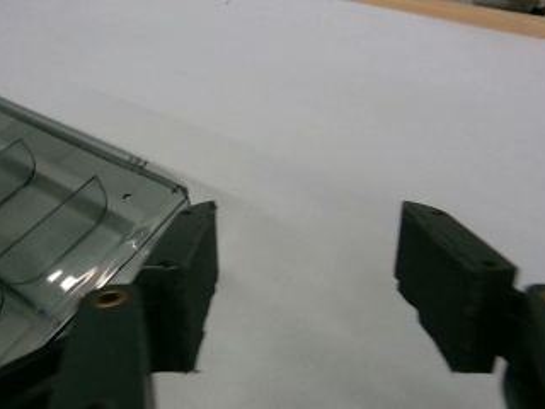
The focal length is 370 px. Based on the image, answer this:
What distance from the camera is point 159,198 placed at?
0.658ft

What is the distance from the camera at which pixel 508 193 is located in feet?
0.635

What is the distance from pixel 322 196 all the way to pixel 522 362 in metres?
0.138

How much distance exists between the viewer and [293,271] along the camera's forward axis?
0.169 meters

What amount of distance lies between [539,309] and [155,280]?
6.9 centimetres

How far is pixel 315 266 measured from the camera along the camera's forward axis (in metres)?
0.170

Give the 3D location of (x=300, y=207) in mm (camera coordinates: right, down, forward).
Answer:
(15, 1, 193)

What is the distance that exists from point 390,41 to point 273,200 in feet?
0.633

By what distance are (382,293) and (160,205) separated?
0.393 ft

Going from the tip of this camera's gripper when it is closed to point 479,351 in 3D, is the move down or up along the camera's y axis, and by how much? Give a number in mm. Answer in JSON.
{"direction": "down", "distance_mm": 20}

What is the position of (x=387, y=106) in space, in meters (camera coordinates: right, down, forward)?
(0.077, -0.065, 0.246)

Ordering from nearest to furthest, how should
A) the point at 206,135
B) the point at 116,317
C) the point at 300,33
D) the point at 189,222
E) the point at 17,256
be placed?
the point at 116,317
the point at 189,222
the point at 17,256
the point at 206,135
the point at 300,33

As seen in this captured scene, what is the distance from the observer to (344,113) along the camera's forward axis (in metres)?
0.242

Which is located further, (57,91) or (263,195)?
(57,91)

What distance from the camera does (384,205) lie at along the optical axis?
192 mm

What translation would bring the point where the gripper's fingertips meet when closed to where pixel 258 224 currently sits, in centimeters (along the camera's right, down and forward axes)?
(-1.7, 0.1, 7.4)

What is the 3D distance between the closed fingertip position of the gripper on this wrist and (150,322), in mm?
54

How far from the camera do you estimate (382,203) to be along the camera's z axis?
0.192 metres

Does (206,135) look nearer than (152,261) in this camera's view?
No

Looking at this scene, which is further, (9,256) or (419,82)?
(419,82)

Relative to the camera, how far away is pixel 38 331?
15.4 centimetres

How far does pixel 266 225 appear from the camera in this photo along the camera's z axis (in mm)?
186

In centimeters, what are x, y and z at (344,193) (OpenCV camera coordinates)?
(3.9, -0.6, 19.8)

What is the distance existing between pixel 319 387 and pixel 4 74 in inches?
12.98

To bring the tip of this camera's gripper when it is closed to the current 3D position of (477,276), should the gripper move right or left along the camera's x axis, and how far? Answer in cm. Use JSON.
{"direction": "right", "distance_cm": 2.8}

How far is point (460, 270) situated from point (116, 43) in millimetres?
338

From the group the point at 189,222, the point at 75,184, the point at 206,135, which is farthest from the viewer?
the point at 206,135
